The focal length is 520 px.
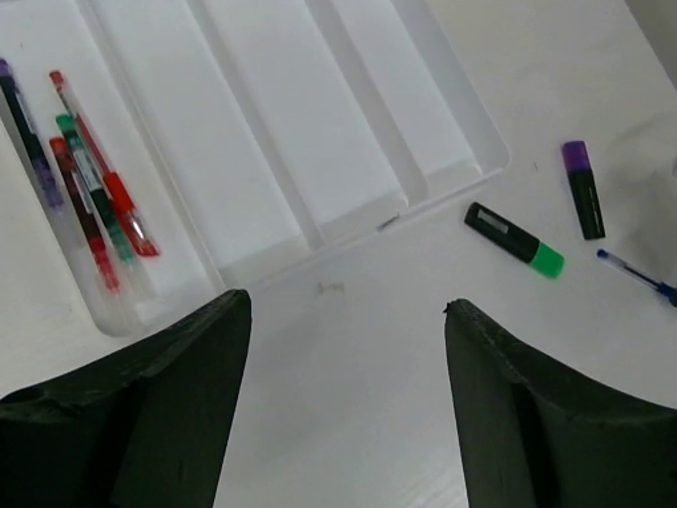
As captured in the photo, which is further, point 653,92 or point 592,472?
point 653,92

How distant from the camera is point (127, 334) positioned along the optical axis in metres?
0.348

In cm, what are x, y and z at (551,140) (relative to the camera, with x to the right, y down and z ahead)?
(22.5, -12.0, 53.9)

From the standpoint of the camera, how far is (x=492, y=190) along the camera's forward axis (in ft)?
1.618

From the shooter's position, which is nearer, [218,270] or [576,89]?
[218,270]

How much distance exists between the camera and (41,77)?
14.68 inches

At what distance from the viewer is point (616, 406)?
7.0cm

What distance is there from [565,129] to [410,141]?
200 mm

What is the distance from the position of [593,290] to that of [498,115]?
20.1 cm

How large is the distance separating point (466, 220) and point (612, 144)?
0.787ft

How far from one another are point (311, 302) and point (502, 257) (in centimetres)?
19.0

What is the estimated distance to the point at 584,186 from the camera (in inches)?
20.44

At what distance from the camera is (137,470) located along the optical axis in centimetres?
8.1

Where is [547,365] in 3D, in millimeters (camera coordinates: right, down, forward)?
(38, 20, 92)

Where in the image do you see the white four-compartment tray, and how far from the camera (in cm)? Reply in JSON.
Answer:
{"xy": [341, 124], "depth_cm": 44.9}

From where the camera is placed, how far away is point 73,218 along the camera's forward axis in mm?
356

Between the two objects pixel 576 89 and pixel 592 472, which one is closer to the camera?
pixel 592 472

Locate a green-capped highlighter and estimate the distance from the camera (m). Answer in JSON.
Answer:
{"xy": [512, 240], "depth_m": 0.469}

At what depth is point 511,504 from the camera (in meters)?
0.080
